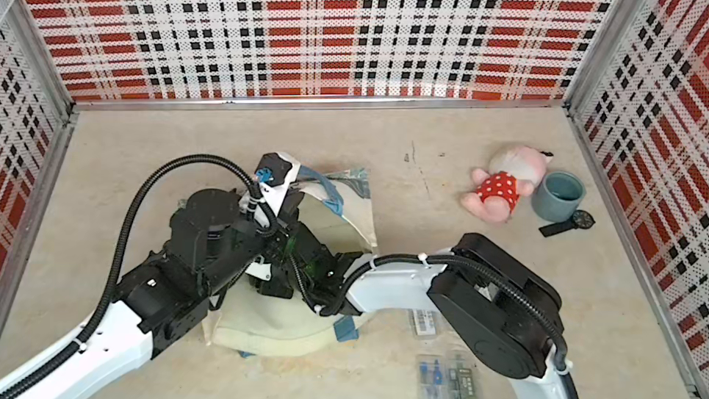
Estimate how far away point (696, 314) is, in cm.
91.0
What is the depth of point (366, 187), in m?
0.935
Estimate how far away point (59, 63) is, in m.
1.186
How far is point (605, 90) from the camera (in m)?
1.167
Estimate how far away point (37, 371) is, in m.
0.461
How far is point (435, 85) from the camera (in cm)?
127.6
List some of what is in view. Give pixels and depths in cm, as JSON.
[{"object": "clear case green compass", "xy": [463, 379], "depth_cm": 83.2}, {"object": "teal ceramic cup", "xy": [558, 194], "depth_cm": 103.8}, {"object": "pink plush toy", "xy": [511, 173], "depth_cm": 102.0}, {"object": "small black tool", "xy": [581, 220], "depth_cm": 103.1}]
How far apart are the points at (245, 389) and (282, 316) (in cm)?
12.5
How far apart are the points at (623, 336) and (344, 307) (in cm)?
53.7
